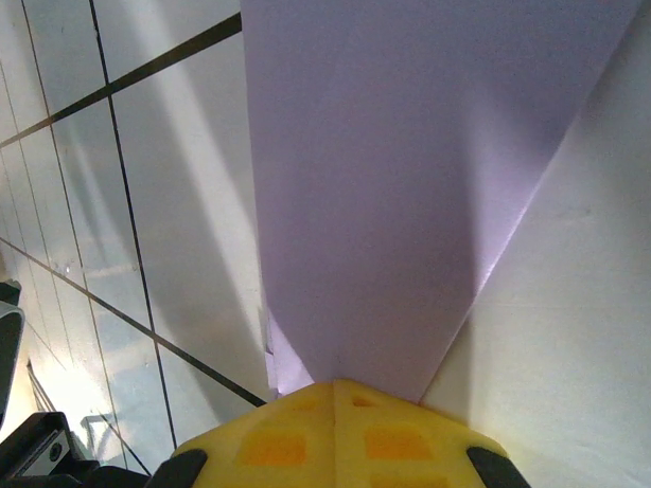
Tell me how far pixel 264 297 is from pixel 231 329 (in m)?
0.02

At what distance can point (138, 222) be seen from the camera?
0.535 ft

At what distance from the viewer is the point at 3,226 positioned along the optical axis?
47.1 cm

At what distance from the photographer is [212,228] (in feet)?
0.40

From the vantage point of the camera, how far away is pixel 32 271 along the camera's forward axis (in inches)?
15.30

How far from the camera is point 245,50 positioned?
9.1 centimetres

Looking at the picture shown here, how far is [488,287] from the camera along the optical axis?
2.49 inches

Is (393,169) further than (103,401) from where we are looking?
No

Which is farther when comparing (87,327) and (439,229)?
(87,327)

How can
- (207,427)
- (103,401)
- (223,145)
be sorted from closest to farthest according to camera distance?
(223,145)
(207,427)
(103,401)

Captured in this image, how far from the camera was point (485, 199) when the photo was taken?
0.06 meters

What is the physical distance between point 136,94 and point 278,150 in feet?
0.26

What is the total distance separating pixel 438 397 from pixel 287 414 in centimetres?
2.7

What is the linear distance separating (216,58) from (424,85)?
60 millimetres

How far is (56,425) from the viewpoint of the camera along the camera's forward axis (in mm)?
146

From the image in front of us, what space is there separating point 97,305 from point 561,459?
0.24 metres

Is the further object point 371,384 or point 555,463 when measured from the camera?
point 371,384

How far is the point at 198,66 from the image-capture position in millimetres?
108

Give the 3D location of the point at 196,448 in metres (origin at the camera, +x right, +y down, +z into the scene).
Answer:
(-0.020, 0.032, 0.064)

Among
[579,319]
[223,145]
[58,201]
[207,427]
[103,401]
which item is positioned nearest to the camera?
[579,319]

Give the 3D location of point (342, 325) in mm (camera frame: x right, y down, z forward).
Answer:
(4, 17, 88)

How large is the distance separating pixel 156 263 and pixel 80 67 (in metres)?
0.09

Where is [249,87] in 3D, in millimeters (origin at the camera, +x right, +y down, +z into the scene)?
(-17, -35, 93)
